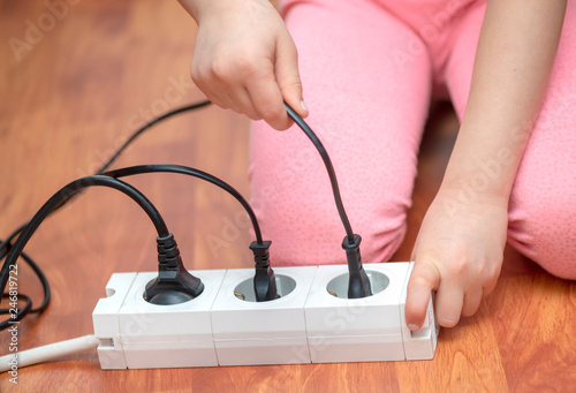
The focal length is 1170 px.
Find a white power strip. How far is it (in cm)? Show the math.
Location: (262, 322)
Edges: (96, 325), (431, 315)
Apparent size = sqrt((431 - 96)^2 + (325 - 315)^2) = 335 px
Actual size ≈ 20.5 cm
Distance from the camera = focal length * actual size / apparent size = 1170 * 20.5 / 335 = 71.6 cm
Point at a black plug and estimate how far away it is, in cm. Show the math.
Location: (172, 277)
Edges: (167, 235), (174, 303)
Apparent size = sqrt((174 - 167)^2 + (303 - 235)^2) = 68 px
Actual size ≈ 4.2 cm
Distance from the camera = focal length * actual size / apparent size = 1170 * 4.2 / 68 = 72.3 cm
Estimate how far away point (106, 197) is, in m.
0.974
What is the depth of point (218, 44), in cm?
69.6
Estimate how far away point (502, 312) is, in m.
0.756
